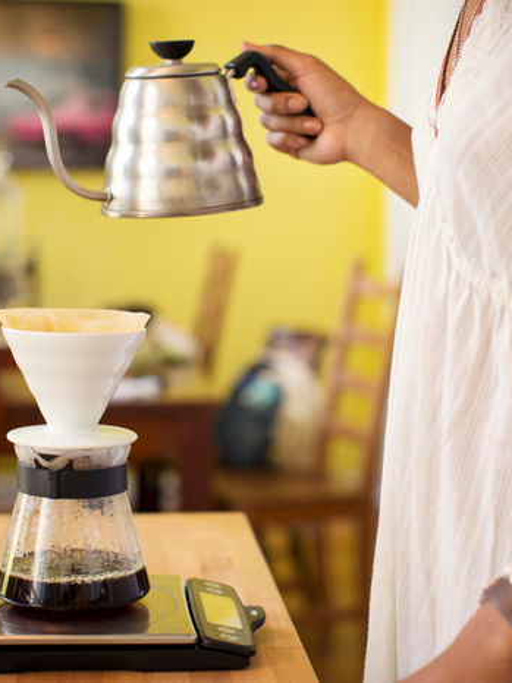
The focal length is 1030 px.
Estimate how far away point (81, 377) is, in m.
0.798
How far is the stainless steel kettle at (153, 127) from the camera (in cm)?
85.2
